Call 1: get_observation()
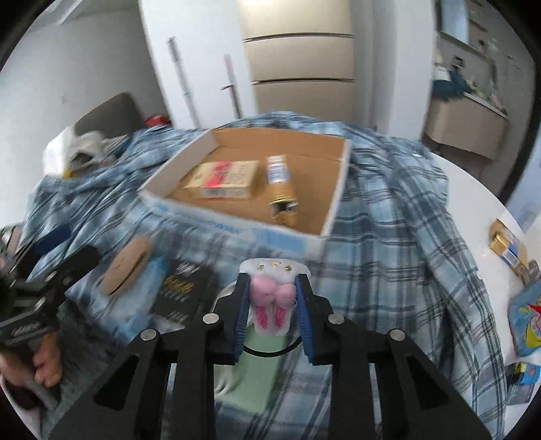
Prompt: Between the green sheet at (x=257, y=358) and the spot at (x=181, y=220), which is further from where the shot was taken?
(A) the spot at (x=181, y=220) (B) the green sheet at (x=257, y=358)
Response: A

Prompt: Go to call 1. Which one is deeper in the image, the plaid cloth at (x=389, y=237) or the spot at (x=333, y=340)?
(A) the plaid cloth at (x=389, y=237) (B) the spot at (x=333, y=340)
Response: A

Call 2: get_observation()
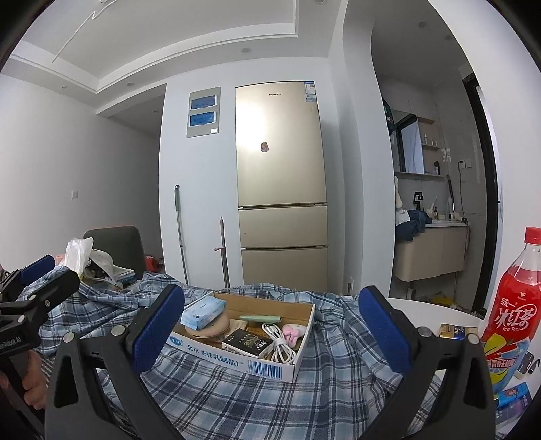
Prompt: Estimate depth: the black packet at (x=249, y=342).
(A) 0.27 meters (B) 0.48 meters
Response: A

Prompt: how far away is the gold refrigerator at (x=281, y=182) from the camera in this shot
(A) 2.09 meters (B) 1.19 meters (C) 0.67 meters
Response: B

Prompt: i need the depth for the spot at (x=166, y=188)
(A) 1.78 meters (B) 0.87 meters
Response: A

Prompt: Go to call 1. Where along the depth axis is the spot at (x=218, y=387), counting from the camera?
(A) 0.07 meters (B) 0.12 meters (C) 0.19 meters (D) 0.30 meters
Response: B

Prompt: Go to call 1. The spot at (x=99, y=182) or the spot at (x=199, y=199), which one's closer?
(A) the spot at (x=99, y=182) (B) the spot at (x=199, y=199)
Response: B

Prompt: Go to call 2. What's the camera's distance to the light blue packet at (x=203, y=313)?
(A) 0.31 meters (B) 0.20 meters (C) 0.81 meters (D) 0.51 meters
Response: A

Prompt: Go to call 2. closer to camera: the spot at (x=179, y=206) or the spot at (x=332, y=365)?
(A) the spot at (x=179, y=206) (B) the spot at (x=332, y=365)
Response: B

